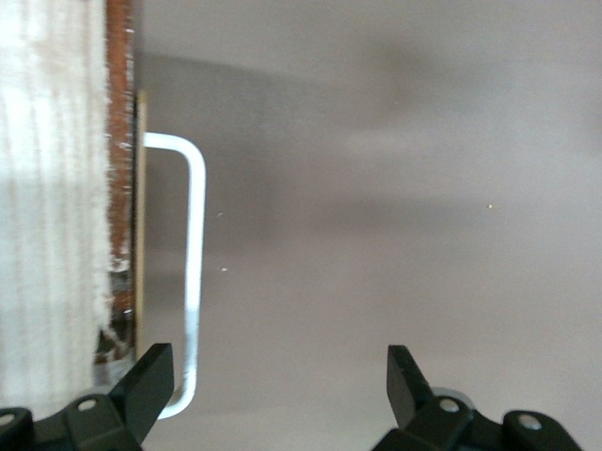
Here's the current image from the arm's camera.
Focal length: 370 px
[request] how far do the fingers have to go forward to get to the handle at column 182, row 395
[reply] Around 19.9 cm.
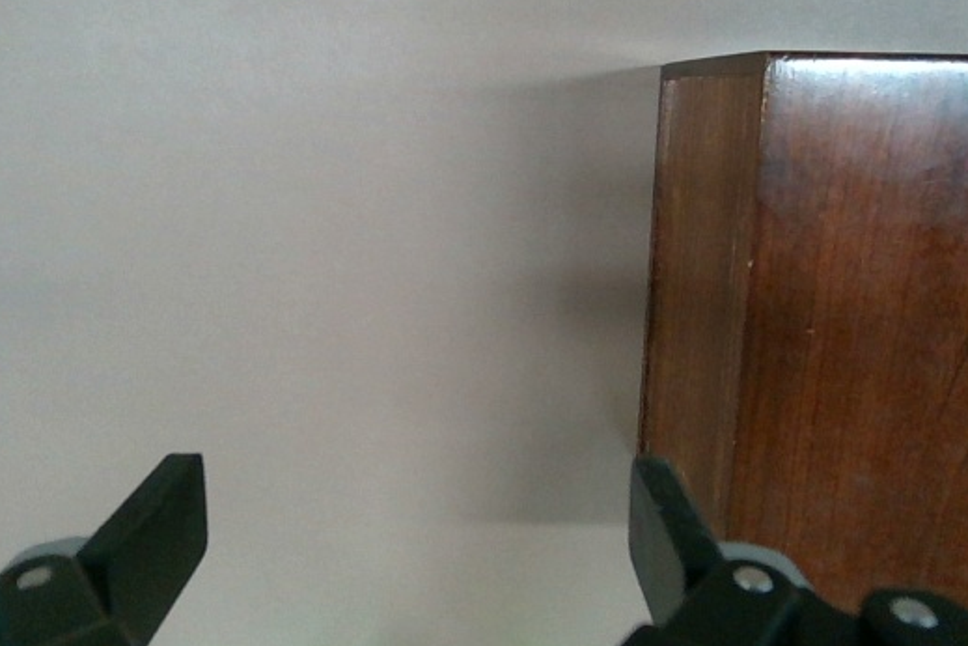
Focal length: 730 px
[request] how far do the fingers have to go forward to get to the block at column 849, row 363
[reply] Around 23.9 cm.
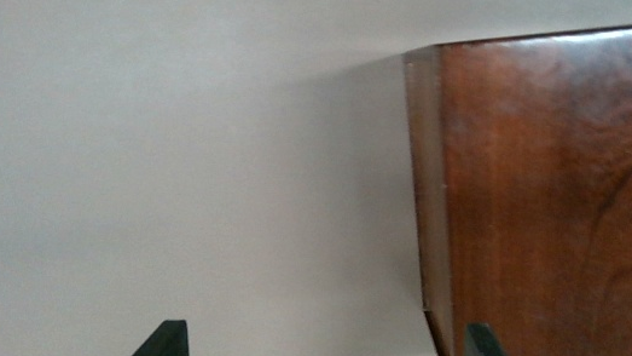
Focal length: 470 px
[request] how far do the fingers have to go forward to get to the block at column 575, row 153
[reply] Around 22.4 cm.
